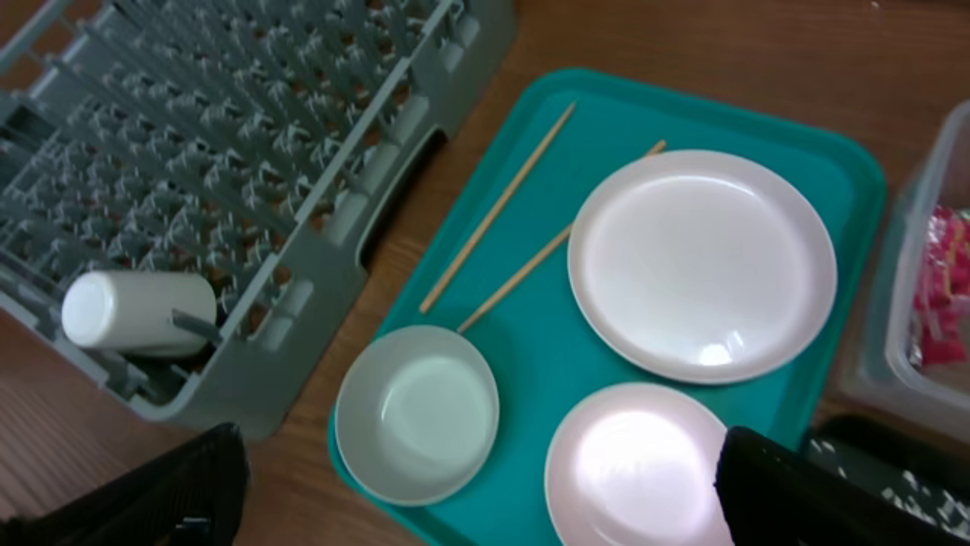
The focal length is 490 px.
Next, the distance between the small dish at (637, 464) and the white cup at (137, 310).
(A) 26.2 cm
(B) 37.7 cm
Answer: B
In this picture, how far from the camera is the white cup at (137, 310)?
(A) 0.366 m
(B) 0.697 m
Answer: A
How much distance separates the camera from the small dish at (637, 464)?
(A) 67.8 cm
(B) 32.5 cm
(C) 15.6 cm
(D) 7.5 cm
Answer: B
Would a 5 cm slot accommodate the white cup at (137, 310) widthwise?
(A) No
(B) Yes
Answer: A
